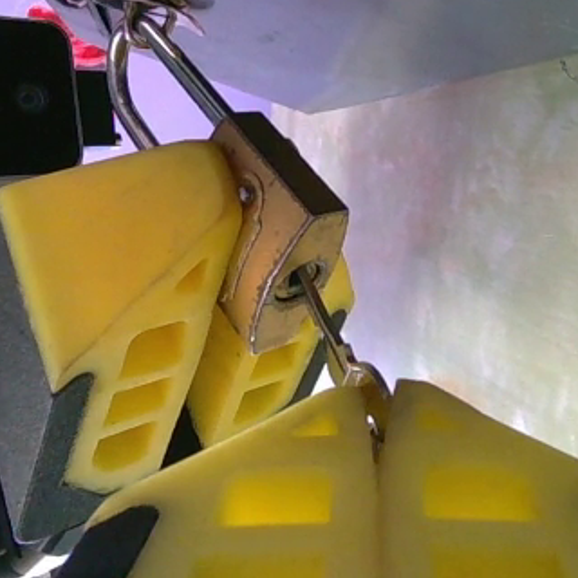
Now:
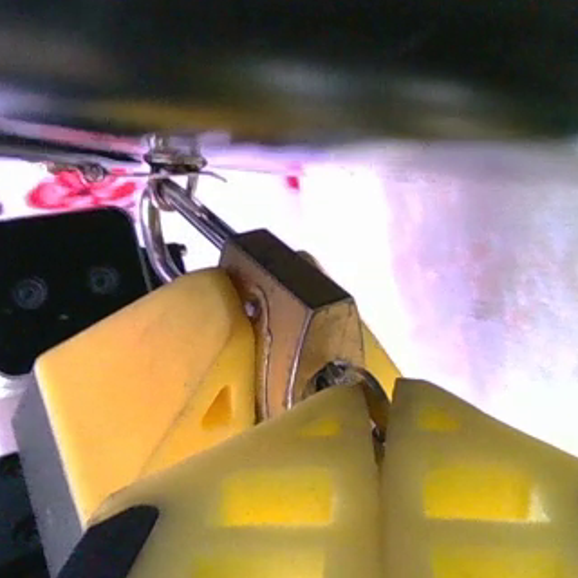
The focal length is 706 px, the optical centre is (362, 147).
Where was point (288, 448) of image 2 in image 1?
on the gripper
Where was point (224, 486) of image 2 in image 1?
on the gripper
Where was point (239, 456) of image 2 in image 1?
on the gripper
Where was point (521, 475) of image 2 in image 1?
on the gripper
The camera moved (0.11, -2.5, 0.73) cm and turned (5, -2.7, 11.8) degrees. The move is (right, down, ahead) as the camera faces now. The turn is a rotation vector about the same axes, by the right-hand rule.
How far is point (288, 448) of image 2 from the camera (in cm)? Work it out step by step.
In image 1: it moves with the camera, so can't triangulate
Depth by eye ≈ 7.4 cm
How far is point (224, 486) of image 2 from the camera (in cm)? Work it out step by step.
In image 1: it moves with the camera, so can't triangulate
Depth by eye ≈ 6.9 cm
